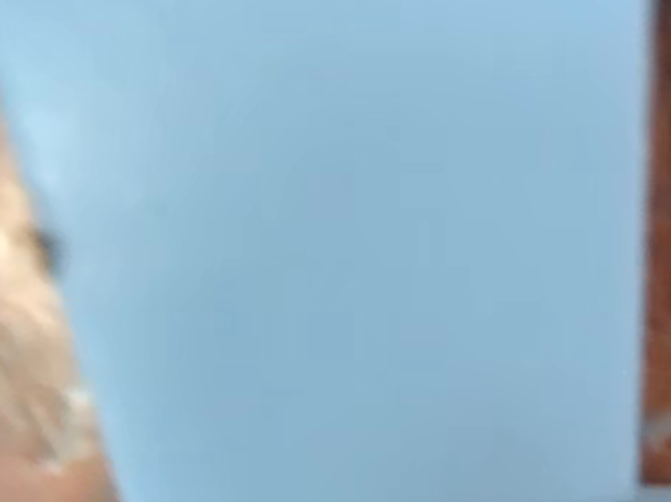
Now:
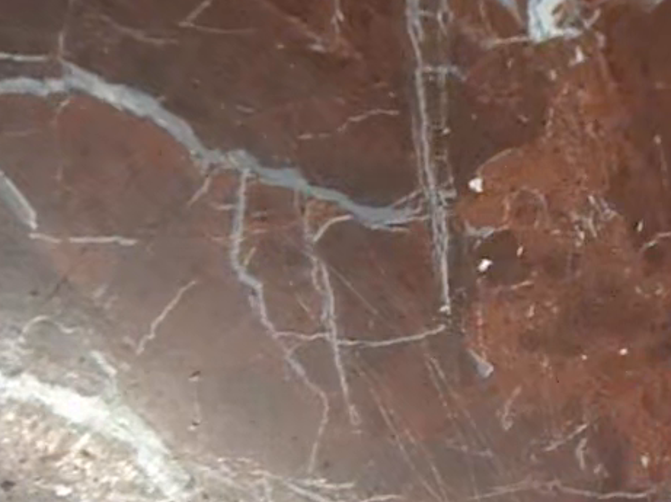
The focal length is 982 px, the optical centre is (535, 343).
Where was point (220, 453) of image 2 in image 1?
out of view
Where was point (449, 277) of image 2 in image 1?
out of view
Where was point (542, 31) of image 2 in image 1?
out of view
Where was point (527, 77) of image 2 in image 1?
out of view
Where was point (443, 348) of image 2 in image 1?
out of view
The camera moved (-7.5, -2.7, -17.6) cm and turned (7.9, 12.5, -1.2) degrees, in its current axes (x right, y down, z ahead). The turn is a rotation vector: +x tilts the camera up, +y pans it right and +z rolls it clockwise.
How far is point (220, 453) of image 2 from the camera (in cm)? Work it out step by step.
In image 1: out of view, so can't triangulate
Estimated depth ≈ 19.9 cm
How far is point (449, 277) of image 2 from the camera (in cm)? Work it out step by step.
In image 1: out of view, so can't triangulate
Estimated depth ≈ 19.7 cm
